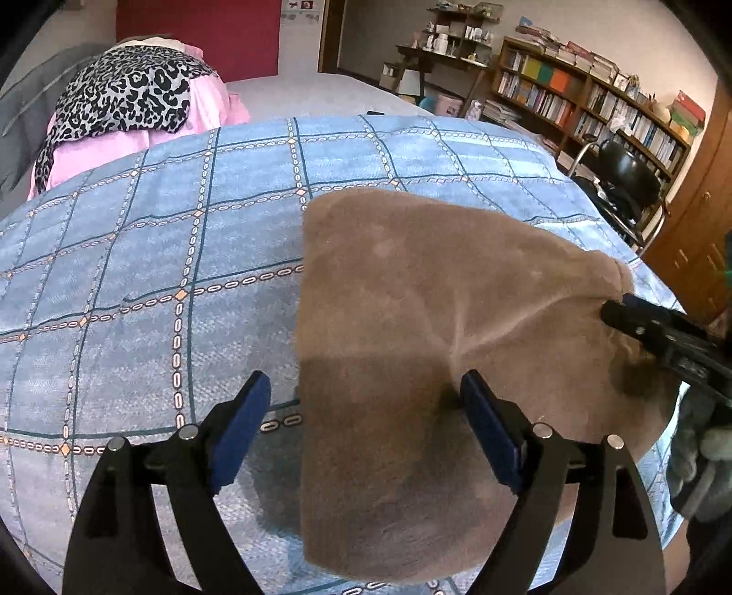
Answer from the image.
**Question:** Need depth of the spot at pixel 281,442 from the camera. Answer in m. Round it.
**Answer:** 0.16 m

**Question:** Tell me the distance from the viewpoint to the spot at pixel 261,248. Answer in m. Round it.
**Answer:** 0.26 m

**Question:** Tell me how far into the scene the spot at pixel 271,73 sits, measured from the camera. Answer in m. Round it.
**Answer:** 2.18 m

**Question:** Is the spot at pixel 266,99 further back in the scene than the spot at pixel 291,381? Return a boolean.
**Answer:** True

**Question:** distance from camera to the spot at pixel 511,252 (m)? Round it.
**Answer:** 0.17 m

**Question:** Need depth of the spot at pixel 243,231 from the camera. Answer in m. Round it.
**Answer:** 0.27 m

